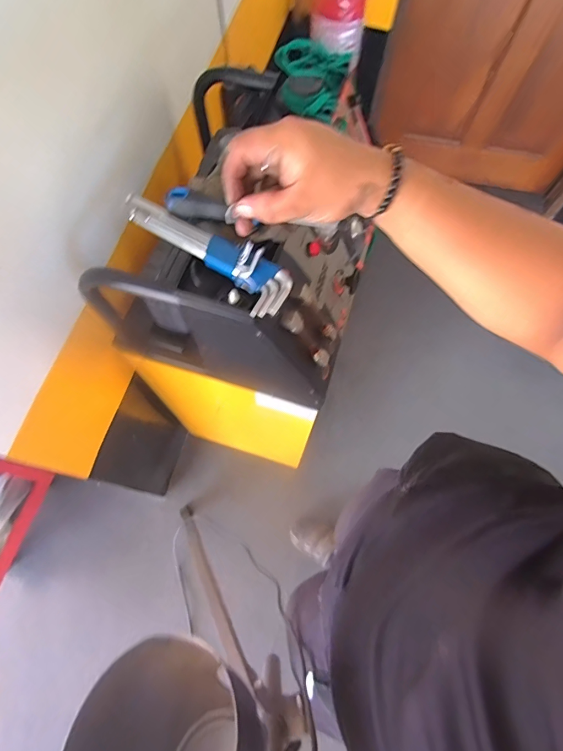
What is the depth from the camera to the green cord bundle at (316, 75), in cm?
55.7
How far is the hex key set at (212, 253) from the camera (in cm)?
44.2
